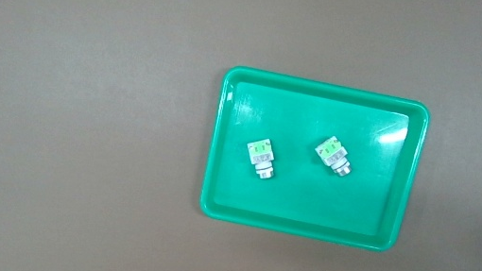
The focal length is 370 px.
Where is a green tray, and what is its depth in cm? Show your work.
Position in the image: (353, 210)
Edge pixels: (212, 139), (413, 179)
Apparent span = sqrt((413 - 212)^2 + (179 - 139)^2) = 205 px
Physical span: about 33.7 cm
Depth = focal length * physical span / apparent span = 370 * 33.7 / 205 = 60.8 cm
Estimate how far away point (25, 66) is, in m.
0.618
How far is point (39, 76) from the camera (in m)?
0.620
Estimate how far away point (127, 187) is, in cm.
64.5
